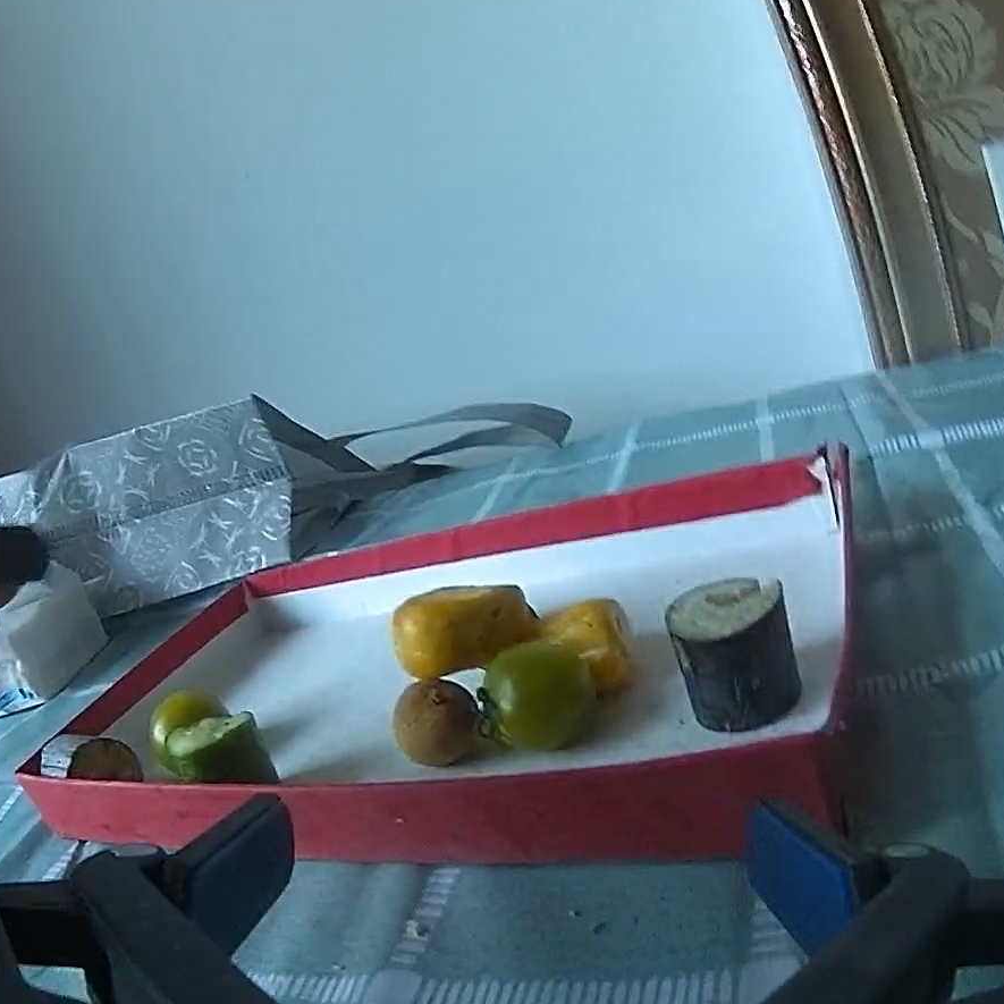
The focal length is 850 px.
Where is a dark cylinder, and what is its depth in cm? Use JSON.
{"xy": [734, 657], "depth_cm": 22.6}
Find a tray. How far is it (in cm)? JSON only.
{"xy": [550, 821], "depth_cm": 20.1}
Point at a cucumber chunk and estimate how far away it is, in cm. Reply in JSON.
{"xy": [221, 748], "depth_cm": 26.3}
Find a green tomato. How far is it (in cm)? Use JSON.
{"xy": [539, 697], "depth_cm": 25.0}
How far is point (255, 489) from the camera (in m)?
0.548
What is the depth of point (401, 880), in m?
0.228
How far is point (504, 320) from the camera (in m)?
0.752
